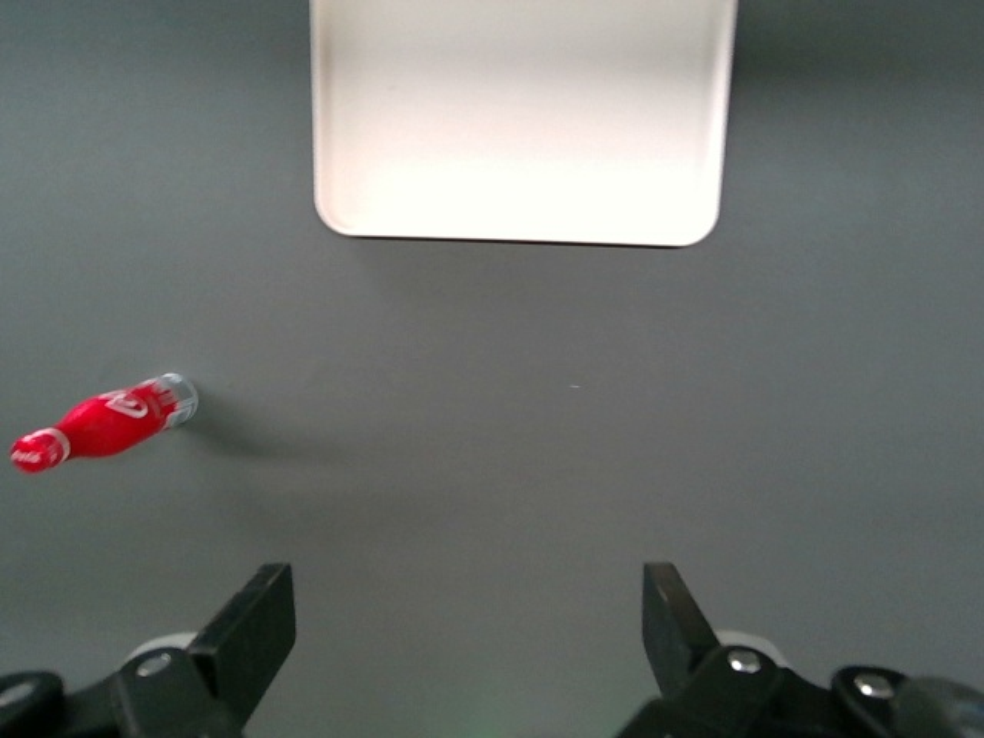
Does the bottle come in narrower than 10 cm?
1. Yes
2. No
1
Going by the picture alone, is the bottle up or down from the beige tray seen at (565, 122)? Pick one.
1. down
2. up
1
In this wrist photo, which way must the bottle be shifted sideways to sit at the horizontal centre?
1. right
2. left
1
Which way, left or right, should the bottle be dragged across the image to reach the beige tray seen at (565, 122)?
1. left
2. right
2
